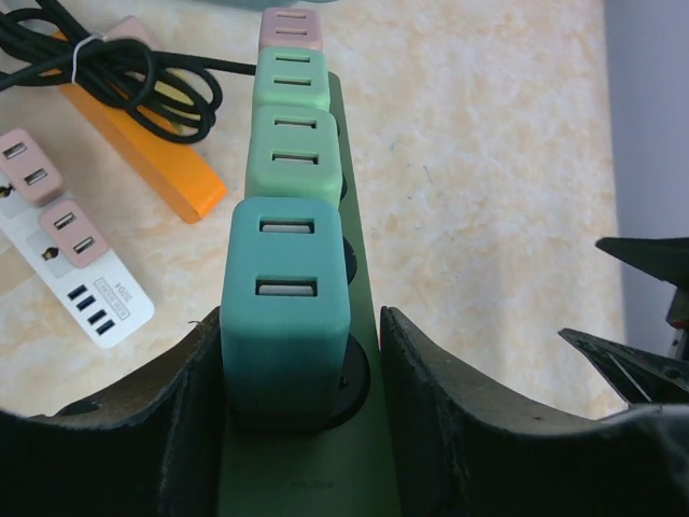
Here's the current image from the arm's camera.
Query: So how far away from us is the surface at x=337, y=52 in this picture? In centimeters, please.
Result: roughly 47.0 cm
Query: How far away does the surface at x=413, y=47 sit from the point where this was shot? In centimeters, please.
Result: roughly 52.4 cm
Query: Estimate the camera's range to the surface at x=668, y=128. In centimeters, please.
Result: roughly 73.3 cm
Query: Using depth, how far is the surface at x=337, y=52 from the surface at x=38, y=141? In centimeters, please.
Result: roughly 28.9 cm
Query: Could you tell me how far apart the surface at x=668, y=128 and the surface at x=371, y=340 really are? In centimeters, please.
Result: roughly 79.5 cm
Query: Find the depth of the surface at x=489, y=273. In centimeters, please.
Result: roughly 57.4 cm
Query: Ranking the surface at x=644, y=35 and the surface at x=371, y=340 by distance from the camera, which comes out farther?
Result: the surface at x=644, y=35
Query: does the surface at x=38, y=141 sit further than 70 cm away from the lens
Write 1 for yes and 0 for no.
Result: 0
